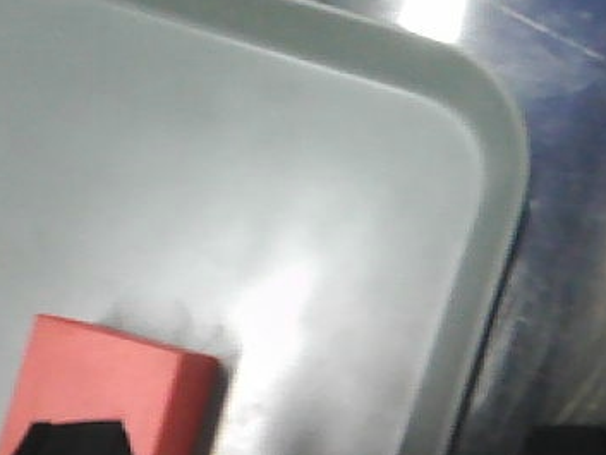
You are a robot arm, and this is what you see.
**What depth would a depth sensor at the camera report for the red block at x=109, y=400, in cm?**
18.6 cm

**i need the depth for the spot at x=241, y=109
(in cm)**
23.7 cm

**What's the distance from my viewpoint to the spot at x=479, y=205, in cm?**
22.2 cm

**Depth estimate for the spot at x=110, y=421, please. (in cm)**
11.1 cm

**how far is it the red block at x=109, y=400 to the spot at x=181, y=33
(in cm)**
10.9 cm

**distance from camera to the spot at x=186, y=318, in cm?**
23.2 cm

